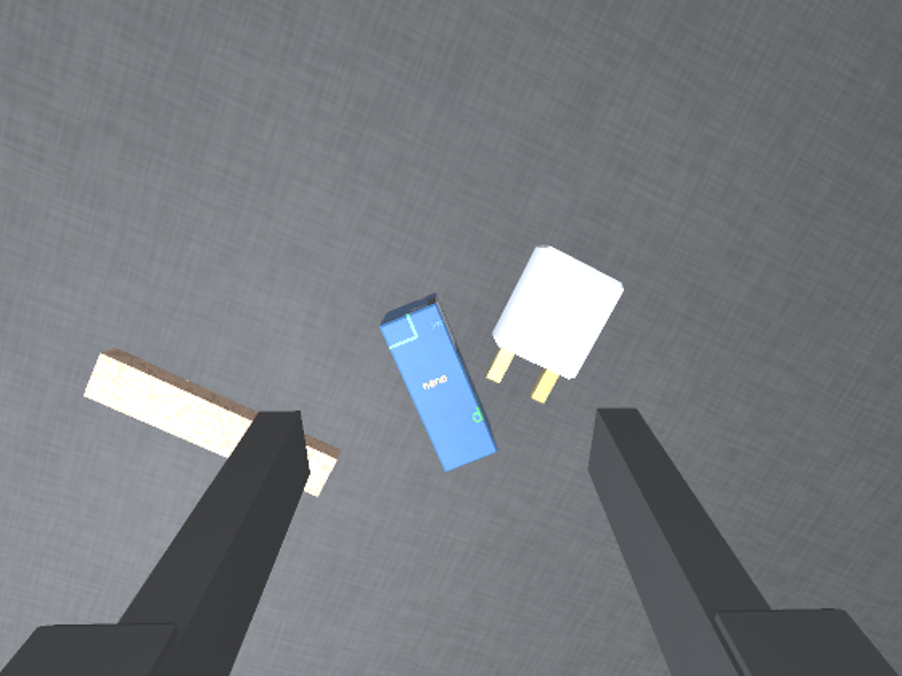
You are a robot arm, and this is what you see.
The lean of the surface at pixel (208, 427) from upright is 90 deg.
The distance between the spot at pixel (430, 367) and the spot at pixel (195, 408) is 10 centimetres.
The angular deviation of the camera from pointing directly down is 13 deg.
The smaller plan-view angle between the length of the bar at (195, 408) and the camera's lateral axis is 28 deg.
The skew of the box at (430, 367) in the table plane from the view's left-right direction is 68 deg.
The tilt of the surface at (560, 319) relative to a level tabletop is 0 deg.
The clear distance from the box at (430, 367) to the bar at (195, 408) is 5 centimetres.
